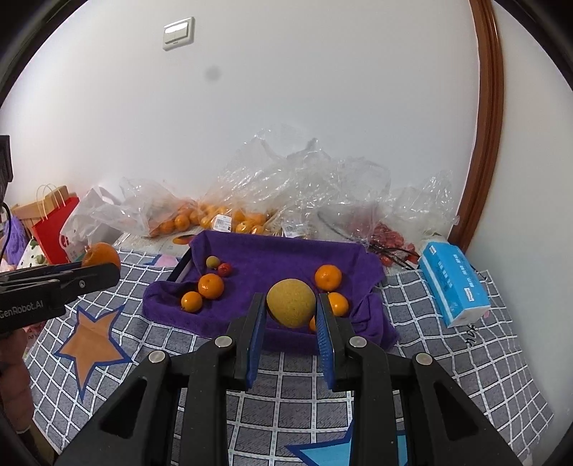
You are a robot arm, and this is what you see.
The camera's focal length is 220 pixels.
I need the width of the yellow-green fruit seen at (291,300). 1 inch
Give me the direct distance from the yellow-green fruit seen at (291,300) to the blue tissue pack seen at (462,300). 12 inches
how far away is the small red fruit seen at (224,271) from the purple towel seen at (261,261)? 3 inches
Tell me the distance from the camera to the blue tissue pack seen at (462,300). 10 inches
